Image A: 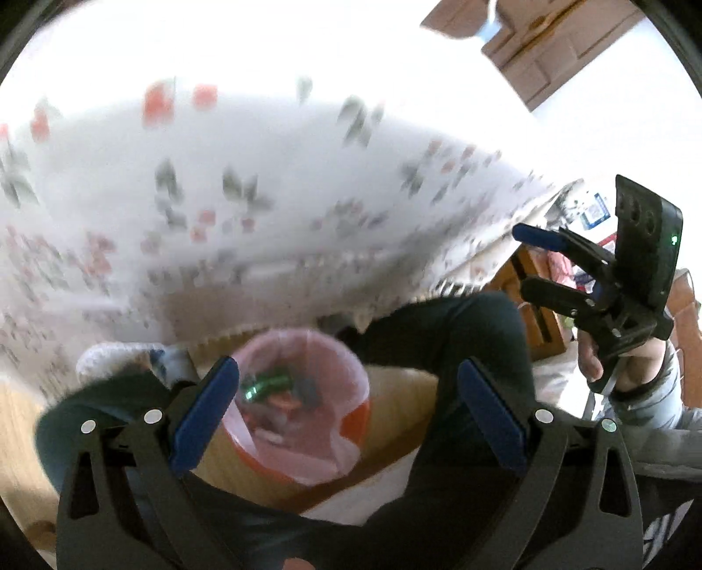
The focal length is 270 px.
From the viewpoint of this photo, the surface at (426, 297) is 576 mm away.
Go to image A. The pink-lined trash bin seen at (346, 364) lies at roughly 538 mm from the camera.
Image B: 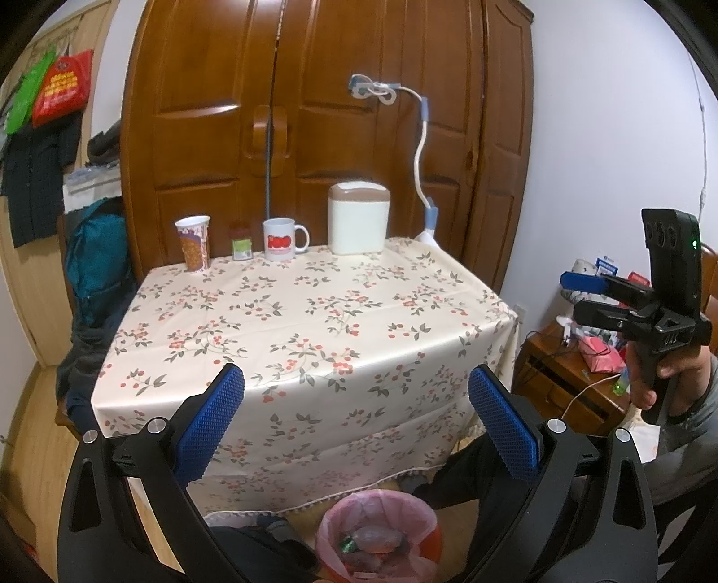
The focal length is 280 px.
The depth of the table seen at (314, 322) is 461 mm.
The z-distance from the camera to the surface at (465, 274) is 641 mm.
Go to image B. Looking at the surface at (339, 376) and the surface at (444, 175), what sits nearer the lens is the surface at (339, 376).
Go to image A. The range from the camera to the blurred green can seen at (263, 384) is 631 mm.
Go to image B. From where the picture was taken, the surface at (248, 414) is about 332 mm away.
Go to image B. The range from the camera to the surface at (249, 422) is 339 mm.
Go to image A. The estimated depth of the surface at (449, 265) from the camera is 466 mm.
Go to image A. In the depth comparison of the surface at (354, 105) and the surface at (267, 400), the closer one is the surface at (354, 105).
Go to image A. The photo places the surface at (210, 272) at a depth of 224 mm.
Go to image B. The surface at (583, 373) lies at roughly 707 mm from the camera.
